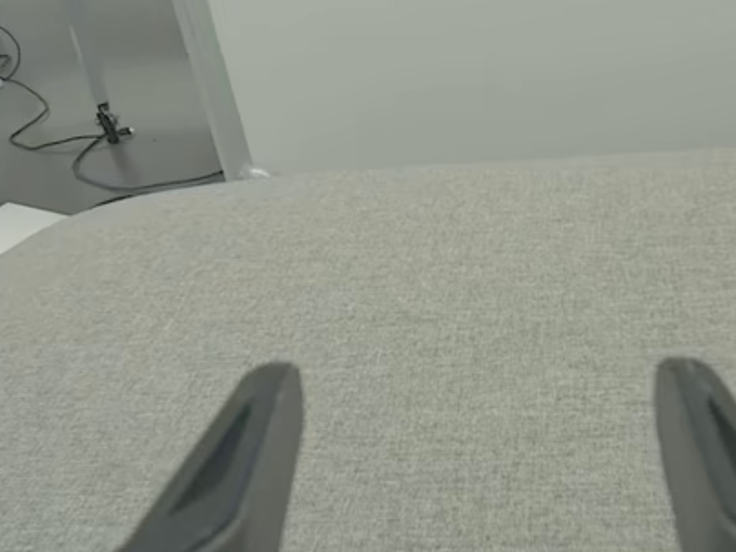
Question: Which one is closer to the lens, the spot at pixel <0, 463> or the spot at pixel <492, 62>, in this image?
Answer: the spot at pixel <0, 463>

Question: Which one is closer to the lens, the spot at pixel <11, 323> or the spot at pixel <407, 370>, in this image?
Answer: the spot at pixel <407, 370>

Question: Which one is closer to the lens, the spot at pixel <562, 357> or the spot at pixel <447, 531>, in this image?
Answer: the spot at pixel <447, 531>

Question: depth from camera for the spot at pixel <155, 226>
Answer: around 17 inches

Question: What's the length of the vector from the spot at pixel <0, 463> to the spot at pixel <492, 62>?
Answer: around 15 inches

